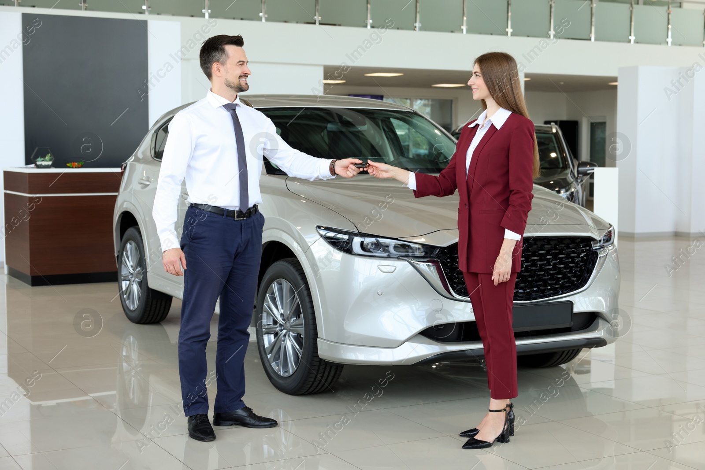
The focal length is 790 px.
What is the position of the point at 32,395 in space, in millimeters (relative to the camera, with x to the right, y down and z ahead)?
(-1659, 833, 4113)

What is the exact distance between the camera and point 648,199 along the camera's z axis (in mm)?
12750

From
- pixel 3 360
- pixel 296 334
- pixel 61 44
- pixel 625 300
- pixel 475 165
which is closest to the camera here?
pixel 475 165

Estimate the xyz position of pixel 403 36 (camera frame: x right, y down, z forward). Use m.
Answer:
(0.98, -3.77, 15.06)

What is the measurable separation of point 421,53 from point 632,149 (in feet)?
15.0

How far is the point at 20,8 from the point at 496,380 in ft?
35.7

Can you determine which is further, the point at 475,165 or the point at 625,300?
the point at 625,300

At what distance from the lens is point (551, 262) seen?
382 cm

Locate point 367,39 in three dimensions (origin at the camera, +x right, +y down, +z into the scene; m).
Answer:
(0.28, -3.66, 14.84)

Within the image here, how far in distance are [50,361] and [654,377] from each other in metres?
3.56

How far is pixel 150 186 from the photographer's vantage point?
17.7ft

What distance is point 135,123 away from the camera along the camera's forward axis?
9.34m

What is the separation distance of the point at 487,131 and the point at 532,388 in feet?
5.47

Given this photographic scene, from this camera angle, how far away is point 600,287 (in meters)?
3.96

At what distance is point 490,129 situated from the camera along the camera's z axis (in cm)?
326

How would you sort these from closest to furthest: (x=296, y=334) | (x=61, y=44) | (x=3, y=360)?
(x=296, y=334), (x=3, y=360), (x=61, y=44)

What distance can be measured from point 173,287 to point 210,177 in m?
1.81

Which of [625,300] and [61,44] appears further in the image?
[61,44]

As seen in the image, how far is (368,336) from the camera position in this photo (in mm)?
3539

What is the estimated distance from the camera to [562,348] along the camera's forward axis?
388 cm

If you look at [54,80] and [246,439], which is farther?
[54,80]

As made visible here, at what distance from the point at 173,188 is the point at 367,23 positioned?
1217 cm

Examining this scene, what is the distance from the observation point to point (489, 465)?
10.3 ft
